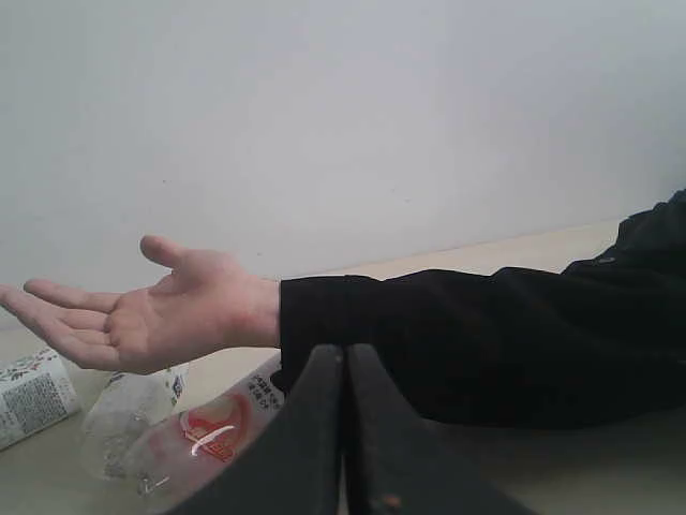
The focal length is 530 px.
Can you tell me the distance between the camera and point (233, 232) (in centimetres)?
65.9

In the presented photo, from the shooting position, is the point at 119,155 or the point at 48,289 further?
the point at 119,155

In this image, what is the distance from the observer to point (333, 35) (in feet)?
1.880

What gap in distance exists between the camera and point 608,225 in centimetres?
68.2

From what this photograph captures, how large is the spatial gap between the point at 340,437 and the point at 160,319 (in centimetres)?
24.9

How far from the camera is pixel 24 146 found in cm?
59.6

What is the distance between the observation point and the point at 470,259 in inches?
25.98

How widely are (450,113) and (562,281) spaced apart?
357 mm

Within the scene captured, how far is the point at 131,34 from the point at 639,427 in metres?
0.576

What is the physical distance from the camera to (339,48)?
57.9 centimetres

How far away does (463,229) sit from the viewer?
68.8 cm

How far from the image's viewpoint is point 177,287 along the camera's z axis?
33.5cm

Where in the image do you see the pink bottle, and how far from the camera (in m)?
(210, 435), 0.341 m

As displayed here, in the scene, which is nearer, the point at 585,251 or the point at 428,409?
the point at 428,409

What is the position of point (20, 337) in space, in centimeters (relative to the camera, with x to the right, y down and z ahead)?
(-40.5, 12.8, 67.4)

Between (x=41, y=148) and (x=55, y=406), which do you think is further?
(x=41, y=148)

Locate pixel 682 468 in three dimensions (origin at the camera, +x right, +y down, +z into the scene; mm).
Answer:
(210, 143, 328)

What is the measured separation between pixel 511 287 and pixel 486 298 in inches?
0.63
